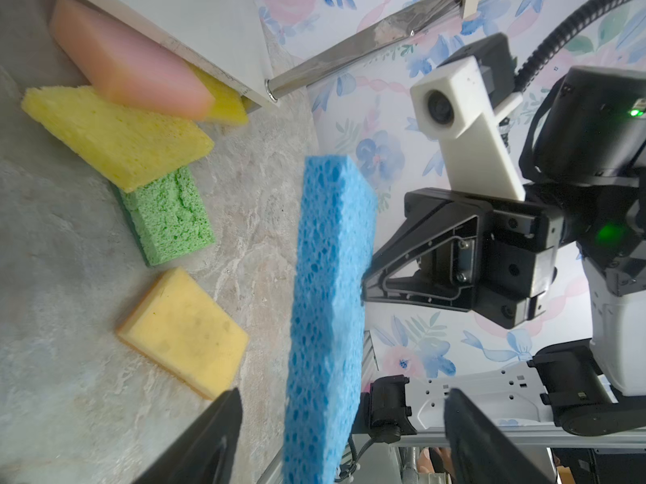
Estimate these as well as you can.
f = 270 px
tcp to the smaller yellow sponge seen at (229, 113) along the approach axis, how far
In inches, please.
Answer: 13.7 inches
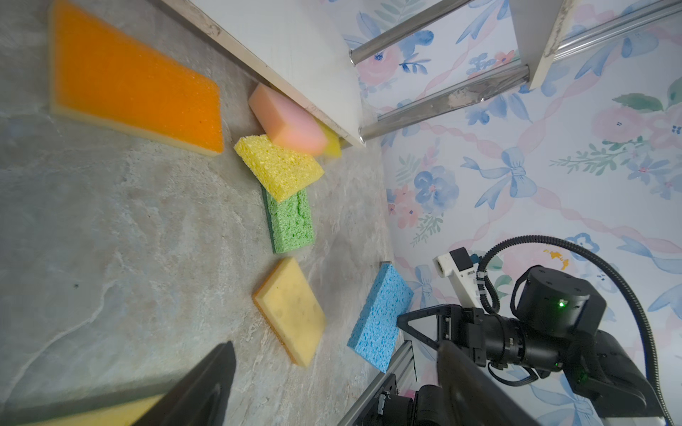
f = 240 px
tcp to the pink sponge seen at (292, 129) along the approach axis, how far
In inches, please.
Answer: 10.0 inches
